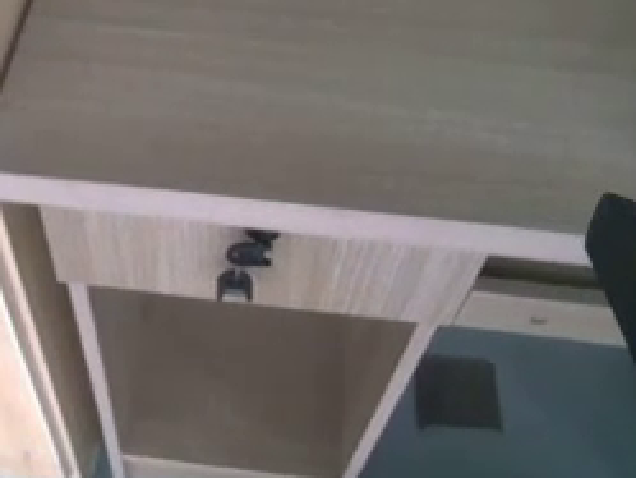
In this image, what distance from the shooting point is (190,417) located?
1021mm

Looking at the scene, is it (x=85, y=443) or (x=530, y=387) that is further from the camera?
(x=530, y=387)

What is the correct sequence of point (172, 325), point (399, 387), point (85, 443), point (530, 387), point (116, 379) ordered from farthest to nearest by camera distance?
point (530, 387)
point (172, 325)
point (85, 443)
point (116, 379)
point (399, 387)

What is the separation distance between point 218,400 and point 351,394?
17.5 cm

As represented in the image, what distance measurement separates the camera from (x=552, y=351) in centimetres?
131.1

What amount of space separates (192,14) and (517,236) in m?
0.255

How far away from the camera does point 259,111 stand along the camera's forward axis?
527 millimetres

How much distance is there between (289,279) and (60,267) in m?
0.163

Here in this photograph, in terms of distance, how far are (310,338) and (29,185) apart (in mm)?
661

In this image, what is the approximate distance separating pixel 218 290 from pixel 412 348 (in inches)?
8.40

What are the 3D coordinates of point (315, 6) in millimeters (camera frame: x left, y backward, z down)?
(4, -589, -158)

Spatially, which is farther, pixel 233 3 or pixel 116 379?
pixel 116 379

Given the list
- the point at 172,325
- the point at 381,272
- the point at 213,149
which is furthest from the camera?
the point at 172,325

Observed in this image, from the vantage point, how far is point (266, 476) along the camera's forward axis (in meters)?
1.016

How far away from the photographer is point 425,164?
1.709ft

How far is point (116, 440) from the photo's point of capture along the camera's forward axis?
917 millimetres

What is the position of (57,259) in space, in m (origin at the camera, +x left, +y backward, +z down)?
(0.184, -0.574, 0.015)

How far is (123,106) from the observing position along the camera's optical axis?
20.25 inches

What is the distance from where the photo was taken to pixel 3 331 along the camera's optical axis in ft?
2.166

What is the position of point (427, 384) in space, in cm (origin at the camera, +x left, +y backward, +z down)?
(-15.0, -124.6, 21.0)

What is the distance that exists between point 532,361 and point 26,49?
0.953m

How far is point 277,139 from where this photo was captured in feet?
1.694

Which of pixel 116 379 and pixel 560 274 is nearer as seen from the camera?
pixel 560 274
